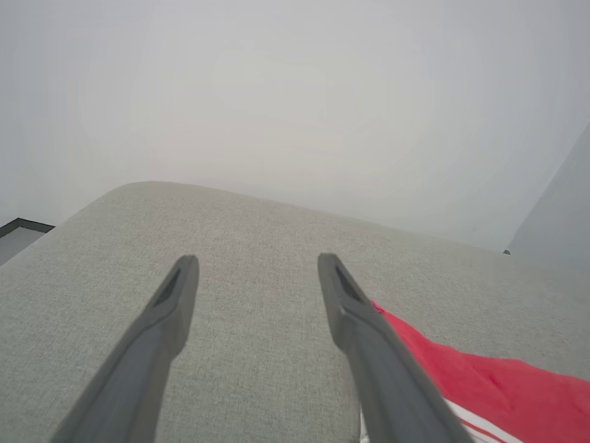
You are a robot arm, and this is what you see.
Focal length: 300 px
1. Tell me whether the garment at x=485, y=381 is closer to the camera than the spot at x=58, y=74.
yep
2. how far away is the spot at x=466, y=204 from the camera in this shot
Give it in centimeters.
79.1 centimeters
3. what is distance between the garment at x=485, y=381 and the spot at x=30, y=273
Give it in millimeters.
430 millimeters
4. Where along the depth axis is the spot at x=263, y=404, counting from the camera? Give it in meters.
0.228 meters
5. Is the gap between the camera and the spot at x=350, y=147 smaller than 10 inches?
nope
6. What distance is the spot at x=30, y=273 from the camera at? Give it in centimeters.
27.8 centimeters
